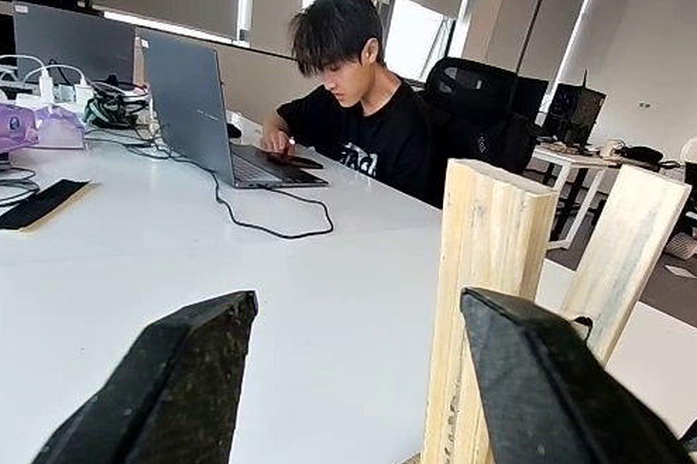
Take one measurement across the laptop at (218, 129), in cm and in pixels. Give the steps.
True size: about 39.6 cm
Endpoints: (141, 38), (267, 187)
Size in pixels = sqrt((267 - 141)^2 + (187 - 38)^2) = 195 px
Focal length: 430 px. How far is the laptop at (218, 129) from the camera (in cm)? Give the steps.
Depth = focal length * true size / size in pixels = 430 * 39.6 / 195 = 87.3 cm
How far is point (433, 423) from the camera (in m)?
0.22
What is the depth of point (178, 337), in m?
0.07
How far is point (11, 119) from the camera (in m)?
0.70
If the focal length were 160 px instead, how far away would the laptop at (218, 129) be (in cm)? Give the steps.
Depth = focal length * true size / size in pixels = 160 * 39.6 / 195 = 32.5 cm
